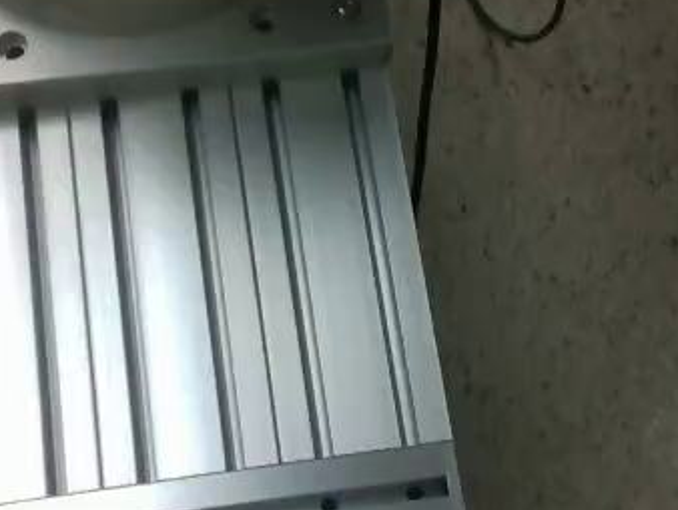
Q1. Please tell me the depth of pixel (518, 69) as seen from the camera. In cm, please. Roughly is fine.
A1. About 131 cm

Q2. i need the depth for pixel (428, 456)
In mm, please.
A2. About 412 mm

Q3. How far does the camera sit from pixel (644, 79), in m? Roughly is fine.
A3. About 1.32 m

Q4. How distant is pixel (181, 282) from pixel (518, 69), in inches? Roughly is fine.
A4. About 37 in

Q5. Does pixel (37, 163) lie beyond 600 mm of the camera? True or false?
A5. False

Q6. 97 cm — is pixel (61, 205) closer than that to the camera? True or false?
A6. True

